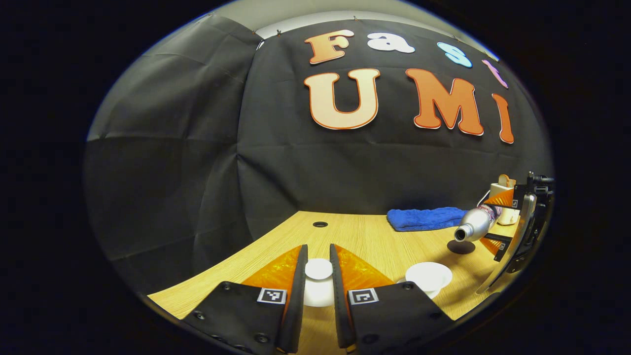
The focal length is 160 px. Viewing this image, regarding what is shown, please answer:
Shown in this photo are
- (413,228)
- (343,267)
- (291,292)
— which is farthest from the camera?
(413,228)

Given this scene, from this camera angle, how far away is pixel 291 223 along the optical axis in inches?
23.12

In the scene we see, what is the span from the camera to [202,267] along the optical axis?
1.282 feet

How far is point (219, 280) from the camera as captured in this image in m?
0.202

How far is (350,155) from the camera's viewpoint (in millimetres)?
604

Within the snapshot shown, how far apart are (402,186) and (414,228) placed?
199 mm

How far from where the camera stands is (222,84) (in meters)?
0.460

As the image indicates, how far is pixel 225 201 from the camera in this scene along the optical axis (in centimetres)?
55.6

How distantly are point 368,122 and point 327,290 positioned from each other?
607mm

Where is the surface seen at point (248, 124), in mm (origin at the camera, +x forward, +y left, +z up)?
(627, 307, 284)

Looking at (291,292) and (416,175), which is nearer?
(291,292)

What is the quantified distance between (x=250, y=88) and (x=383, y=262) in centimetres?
91.9

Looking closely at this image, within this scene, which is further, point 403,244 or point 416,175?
point 416,175

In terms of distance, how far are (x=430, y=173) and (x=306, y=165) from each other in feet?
1.690

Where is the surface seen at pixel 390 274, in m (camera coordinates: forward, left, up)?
(0.246, -0.153, -0.222)

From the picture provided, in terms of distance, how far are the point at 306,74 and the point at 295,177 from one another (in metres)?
0.542

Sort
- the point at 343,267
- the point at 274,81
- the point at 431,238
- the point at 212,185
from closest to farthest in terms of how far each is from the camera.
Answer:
1. the point at 343,267
2. the point at 431,238
3. the point at 212,185
4. the point at 274,81

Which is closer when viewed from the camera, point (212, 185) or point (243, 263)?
point (243, 263)

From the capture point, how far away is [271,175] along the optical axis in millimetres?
674

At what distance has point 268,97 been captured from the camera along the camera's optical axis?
60.5 centimetres

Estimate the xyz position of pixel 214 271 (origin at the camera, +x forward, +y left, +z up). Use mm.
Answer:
(226, 213, -218)

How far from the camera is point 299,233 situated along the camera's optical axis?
49.7 cm

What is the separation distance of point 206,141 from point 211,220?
0.330 m
